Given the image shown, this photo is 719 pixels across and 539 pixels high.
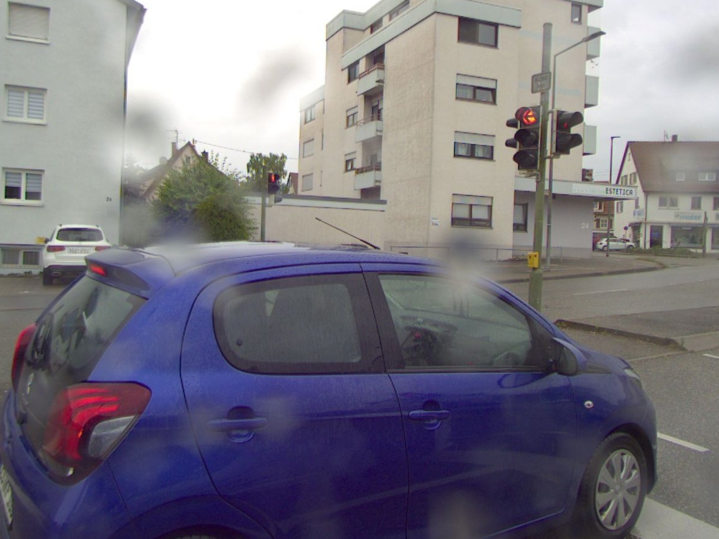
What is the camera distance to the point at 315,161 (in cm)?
4761

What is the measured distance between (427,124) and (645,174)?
52.5 metres

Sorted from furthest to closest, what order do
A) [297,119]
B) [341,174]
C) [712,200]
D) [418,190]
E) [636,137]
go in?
[636,137] > [712,200] > [297,119] > [341,174] > [418,190]

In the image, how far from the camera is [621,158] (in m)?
78.7

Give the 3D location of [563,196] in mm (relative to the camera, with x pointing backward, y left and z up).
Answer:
(-35943, -11553, 4077)

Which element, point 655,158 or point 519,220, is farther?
point 655,158

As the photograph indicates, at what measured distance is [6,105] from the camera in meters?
18.2

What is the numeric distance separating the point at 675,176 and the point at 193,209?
7011 centimetres

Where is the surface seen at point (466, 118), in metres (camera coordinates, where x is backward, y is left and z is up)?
(-30.57, -5.29, 7.30)

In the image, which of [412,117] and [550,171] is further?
[550,171]

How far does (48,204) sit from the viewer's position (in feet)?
61.5

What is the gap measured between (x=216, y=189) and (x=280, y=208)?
3.18m

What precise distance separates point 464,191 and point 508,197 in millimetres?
2697

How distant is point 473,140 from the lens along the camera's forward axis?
3132 centimetres

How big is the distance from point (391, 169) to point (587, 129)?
486 inches

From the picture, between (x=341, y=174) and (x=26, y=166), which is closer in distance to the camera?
(x=26, y=166)

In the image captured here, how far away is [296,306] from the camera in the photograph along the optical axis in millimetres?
3083

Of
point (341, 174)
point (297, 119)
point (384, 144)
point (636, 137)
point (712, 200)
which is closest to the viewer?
point (384, 144)

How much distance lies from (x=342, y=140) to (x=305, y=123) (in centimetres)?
1241

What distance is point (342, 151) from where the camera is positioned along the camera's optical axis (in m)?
38.5

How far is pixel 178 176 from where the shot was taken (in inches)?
695

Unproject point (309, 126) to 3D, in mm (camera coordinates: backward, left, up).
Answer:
(-48938, 4235, 11381)

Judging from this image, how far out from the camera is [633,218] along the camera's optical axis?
2893 inches
